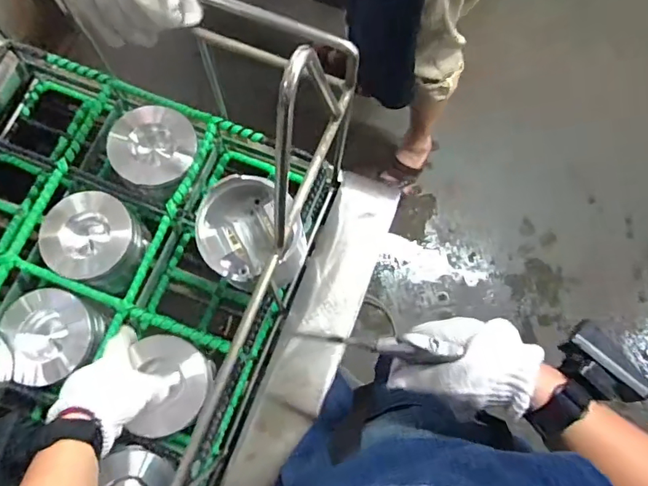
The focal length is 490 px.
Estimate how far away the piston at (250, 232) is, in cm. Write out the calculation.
Edges: (249, 175), (249, 291)
Actual span ~ 13.2 cm
Apparent span = 291 - 175 = 116 px
Distance = focal length * actual span / apparent span = 490 * 13.2 / 116 = 55.8 cm
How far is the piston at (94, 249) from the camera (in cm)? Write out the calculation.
Edges: (43, 218), (140, 261)
Actual span ~ 13.7 cm
Apparent span = sqrt((140 - 43)**2 + (261 - 218)**2) = 106 px
Distance = focal length * actual span / apparent span = 490 * 13.7 / 106 = 63.3 cm
